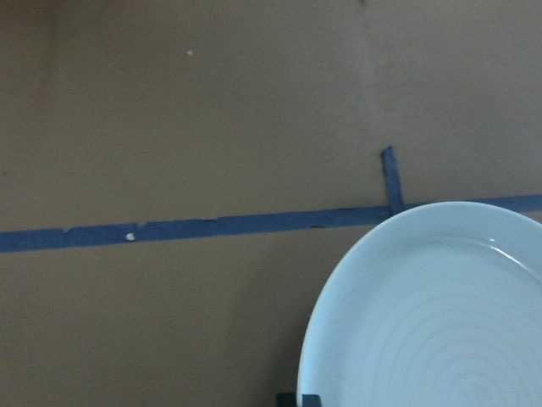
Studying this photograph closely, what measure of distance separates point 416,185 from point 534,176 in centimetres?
8.3

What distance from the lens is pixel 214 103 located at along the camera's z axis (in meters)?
0.228

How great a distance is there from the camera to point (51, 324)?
18.0cm

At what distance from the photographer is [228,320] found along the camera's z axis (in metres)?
0.193

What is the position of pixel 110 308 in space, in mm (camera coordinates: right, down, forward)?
(-76, 49, 187)

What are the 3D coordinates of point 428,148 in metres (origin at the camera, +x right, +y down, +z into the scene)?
(0.098, -0.035, 0.244)

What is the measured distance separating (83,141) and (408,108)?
19.4cm

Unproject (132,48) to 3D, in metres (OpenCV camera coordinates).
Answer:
(-0.083, -0.093, 0.235)

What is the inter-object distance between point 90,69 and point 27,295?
127mm

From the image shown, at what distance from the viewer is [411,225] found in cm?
20.0

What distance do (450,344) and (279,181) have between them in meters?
0.124

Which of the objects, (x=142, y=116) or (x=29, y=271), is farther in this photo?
(x=142, y=116)

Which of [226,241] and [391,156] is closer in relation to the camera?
[226,241]

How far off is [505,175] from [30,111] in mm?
281

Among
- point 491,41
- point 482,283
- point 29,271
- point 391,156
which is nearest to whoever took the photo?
point 29,271

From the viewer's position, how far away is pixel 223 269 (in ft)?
0.652

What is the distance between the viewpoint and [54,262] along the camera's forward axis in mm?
187

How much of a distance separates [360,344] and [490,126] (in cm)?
17.0

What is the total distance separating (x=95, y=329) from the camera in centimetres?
18.3

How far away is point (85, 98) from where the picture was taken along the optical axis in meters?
0.216

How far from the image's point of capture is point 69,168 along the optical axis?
201mm

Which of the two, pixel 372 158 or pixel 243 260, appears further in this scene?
pixel 372 158

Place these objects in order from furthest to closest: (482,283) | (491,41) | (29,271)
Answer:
(491,41) → (482,283) → (29,271)
